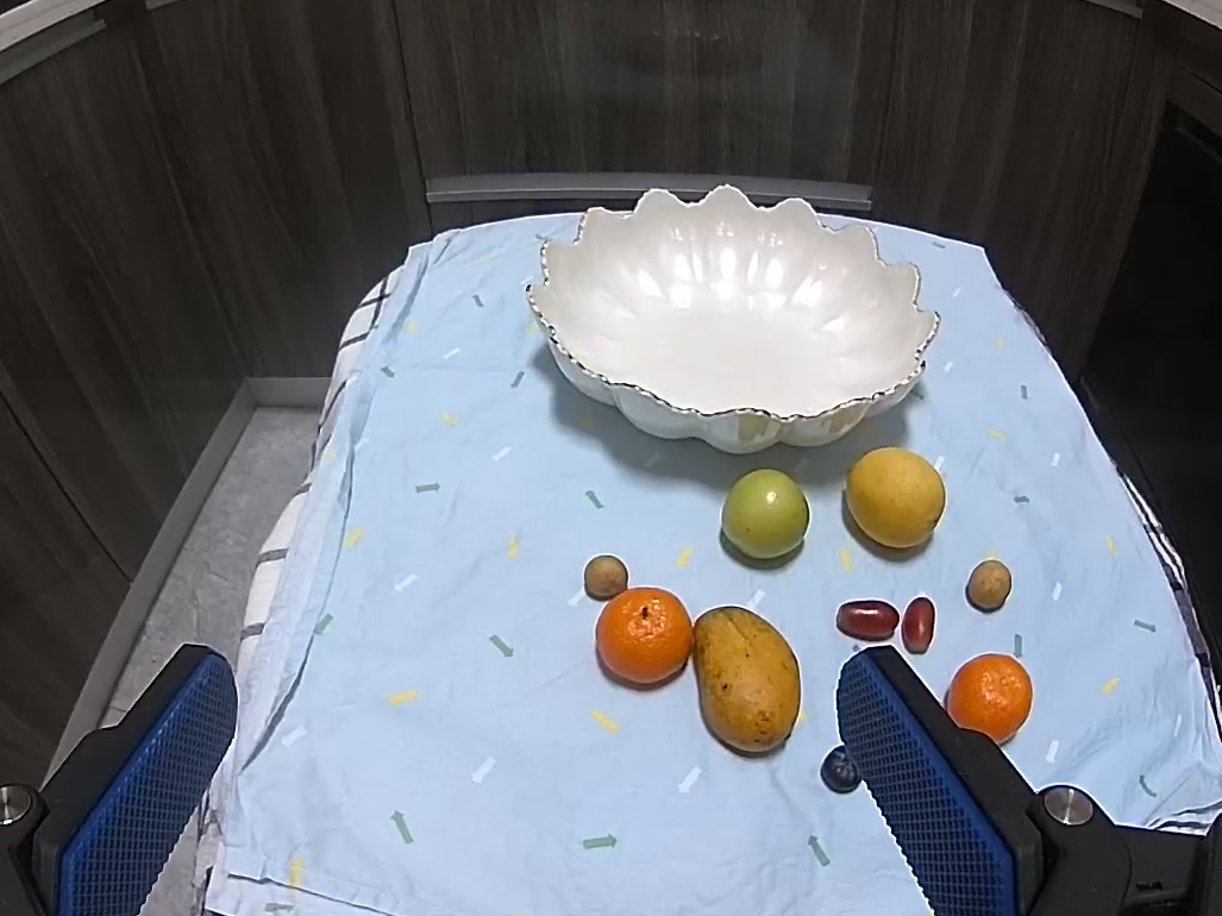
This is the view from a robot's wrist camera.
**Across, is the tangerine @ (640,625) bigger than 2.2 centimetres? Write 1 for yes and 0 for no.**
1

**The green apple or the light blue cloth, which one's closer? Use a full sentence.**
The light blue cloth and the green apple differ in depth, and the closer of them is the light blue cloth.

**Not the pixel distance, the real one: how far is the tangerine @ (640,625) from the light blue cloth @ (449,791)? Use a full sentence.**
Measured point to point, the tangerine @ (640,625) and the light blue cloth @ (449,791) are 12.0 centimetres apart.

